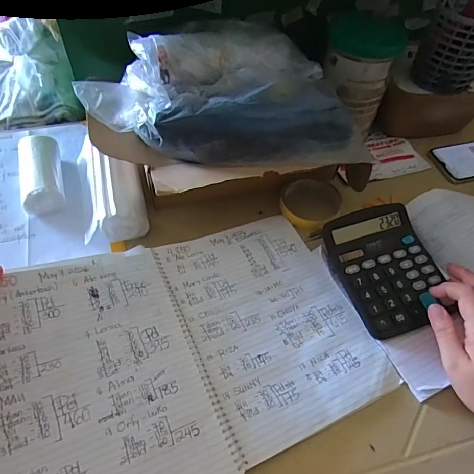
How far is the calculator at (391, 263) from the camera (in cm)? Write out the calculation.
Edge pixels: (352, 212), (418, 329)
True size ≈ 15.5 cm
Size in the image = √((418 - 352)² + (329 - 212)²) = 134 px
Focal length ≈ 390 px
Distance = focal length · true size / size in the image = 390 · 15.5 / 134 = 45.1 cm
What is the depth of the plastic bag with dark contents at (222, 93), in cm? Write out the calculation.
Edge pixels: (74, 95), (336, 93)
True size ≈ 32.5 cm
Size in the image = √((336 - 74)² + (95 - 93)²) = 262 px
Distance = focal length · true size / size in the image = 390 · 32.5 / 262 = 48.4 cm
